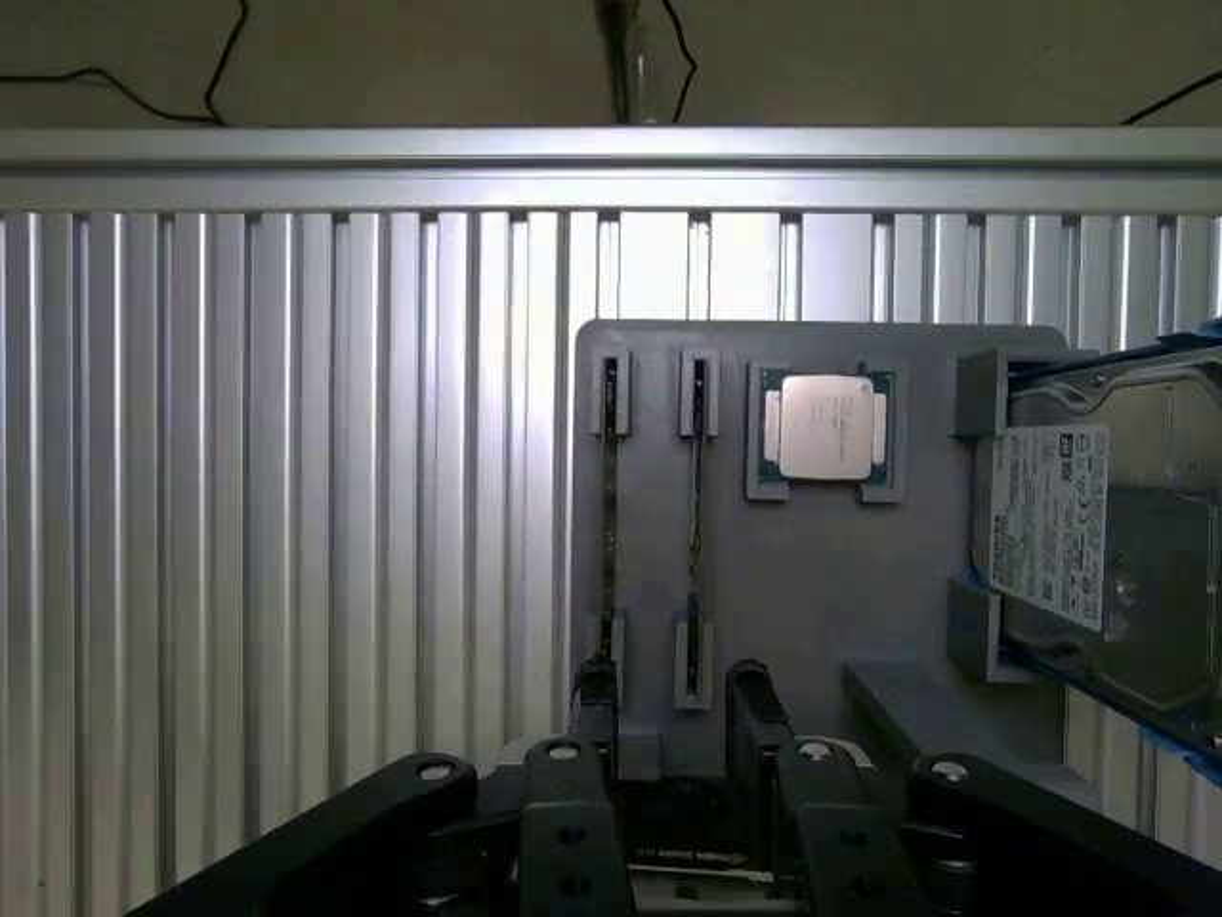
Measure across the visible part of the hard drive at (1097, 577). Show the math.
Actual size ≈ 10.3 cm
Edge pixels: (1097, 360), (1097, 696)
Apparent size = 696 - 360 = 336 px
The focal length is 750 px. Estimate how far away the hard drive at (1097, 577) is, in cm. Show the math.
Depth = focal length × actual size / apparent size = 750 × 10.3 / 336 = 23.0 cm
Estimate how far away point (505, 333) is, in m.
0.332
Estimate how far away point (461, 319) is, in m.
0.332
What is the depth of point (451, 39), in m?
1.180
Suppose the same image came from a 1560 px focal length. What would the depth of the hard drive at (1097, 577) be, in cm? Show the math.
Depth = focal length × actual size / apparent size = 1560 × 10.3 / 336 = 47.8 cm
